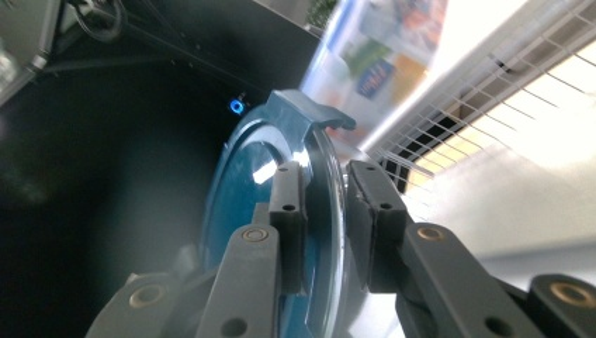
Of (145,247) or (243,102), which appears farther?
(243,102)

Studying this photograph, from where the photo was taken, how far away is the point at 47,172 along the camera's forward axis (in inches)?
49.88

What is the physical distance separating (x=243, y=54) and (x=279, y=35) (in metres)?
0.22

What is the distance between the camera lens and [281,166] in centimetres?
11.1

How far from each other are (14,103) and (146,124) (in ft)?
1.65

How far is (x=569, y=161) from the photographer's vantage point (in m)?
0.28

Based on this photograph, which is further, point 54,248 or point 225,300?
point 54,248

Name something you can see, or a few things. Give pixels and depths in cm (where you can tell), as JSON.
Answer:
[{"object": "small blue ring light", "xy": [236, 106]}, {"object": "dark teal round lid", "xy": [246, 204], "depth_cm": 21.6}, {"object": "blurred clear container", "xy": [383, 58]}, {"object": "white wire basket", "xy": [484, 119]}]

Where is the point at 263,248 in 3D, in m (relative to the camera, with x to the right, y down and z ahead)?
(-0.008, 0.018, 0.068)

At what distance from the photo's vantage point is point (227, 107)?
161.6 centimetres

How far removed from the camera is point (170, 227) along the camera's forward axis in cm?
136.1

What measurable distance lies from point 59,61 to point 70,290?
98.1cm

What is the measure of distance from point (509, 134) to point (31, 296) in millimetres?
1544

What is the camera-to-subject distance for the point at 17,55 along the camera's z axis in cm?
268.5

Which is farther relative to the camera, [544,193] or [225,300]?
[544,193]

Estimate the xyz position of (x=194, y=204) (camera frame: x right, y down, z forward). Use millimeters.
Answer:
(-477, 169, 1419)

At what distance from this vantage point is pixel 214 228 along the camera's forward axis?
0.24 m

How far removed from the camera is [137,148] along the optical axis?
1.42 m
